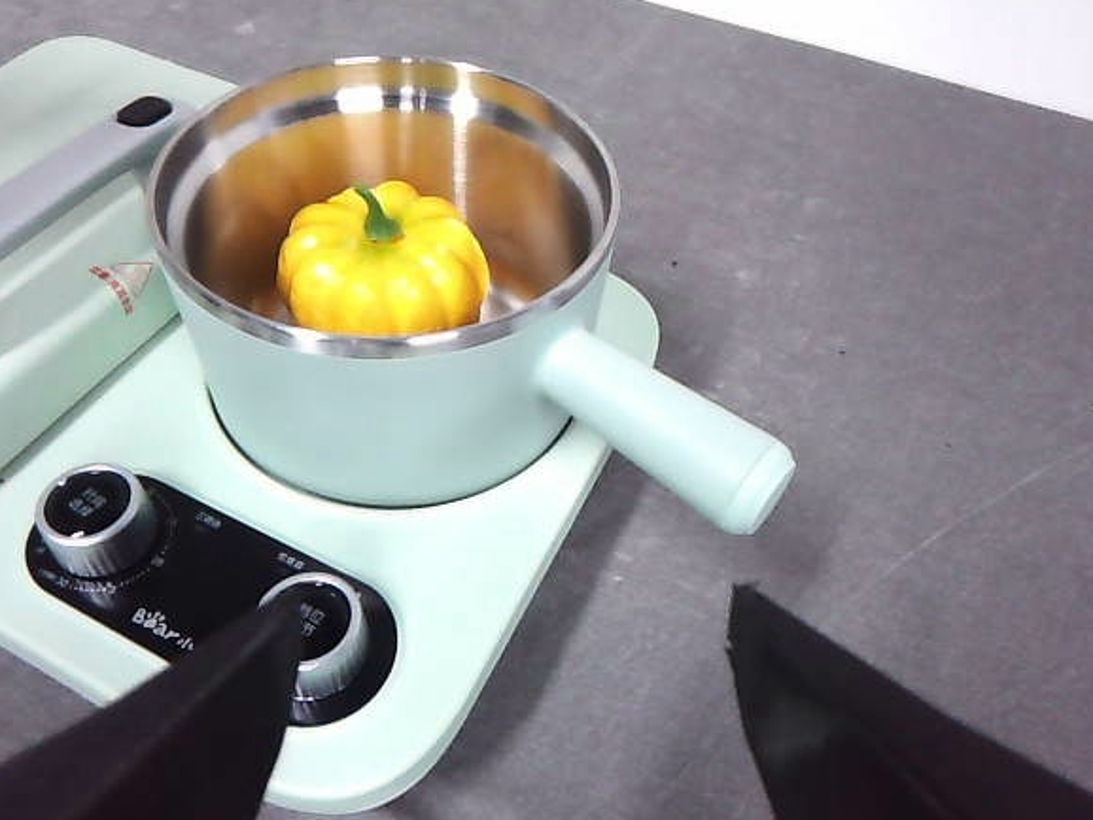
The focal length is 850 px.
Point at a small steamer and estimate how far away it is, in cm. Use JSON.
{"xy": [399, 393], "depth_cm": 25.9}
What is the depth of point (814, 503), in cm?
38.5
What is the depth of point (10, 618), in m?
0.273
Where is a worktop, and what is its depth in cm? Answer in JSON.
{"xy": [952, 303], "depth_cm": 47.6}
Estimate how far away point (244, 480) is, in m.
0.312
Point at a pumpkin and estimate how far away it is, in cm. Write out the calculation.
Pixel: (381, 263)
Edges: (276, 277), (480, 245)
Size in the image = sqrt((480 - 276)**2 + (277 - 245)**2) = 206 px
Physical size ~ 7.9 cm
Distance from the camera = focal length * physical size / size in the image = 850 * 7.9 / 206 = 32.6 cm
